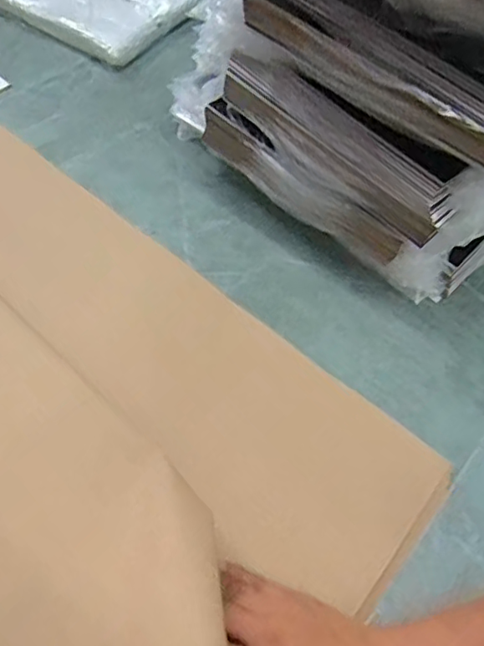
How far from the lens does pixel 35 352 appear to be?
448 millimetres

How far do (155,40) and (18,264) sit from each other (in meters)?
0.450

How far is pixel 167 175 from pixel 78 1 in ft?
1.097

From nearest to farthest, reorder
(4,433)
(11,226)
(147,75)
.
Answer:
(4,433) < (11,226) < (147,75)

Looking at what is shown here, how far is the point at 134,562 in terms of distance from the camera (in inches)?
13.97

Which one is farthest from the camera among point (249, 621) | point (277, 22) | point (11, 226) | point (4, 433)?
point (11, 226)

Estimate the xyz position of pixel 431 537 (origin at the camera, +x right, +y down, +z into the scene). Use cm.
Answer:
(15.2, 17.3, 45.5)

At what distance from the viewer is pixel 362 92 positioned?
1.468 ft

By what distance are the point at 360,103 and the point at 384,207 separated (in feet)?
0.298

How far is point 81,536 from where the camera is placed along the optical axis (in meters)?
0.362

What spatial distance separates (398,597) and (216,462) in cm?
17.3

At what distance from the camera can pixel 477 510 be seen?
0.468 metres

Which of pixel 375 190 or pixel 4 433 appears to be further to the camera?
pixel 375 190

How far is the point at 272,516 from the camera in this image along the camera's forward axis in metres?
0.454

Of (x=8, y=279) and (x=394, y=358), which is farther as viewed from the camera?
(x=394, y=358)

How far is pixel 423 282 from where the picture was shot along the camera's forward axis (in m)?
0.578

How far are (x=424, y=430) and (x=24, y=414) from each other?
34.0 cm

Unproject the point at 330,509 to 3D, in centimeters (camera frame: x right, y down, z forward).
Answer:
(7.3, 15.4, 46.1)

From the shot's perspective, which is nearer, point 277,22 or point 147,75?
point 277,22

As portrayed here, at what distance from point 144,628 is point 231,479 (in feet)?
0.489

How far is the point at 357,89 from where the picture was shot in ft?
1.473

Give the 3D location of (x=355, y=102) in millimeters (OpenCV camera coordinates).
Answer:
(92, -180, 464)

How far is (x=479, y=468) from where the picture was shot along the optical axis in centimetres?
49.0
